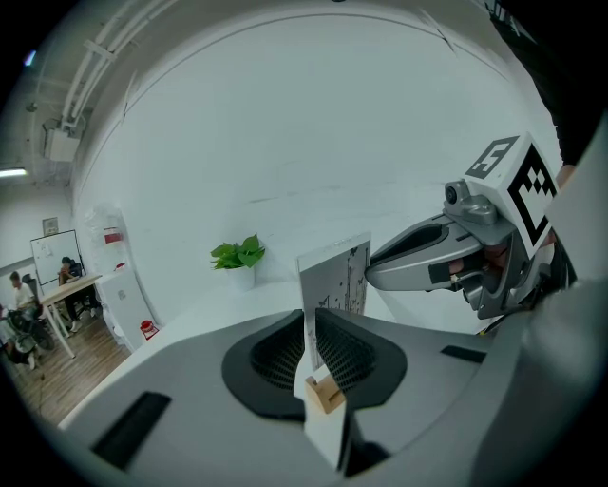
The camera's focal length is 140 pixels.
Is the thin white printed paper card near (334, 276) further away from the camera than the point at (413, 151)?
No.

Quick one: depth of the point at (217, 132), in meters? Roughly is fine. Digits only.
0.44

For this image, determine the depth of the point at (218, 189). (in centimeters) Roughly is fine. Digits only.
49

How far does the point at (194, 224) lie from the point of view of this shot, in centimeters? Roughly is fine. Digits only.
52

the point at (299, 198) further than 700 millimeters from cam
No.

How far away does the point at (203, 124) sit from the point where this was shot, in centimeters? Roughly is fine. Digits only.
43

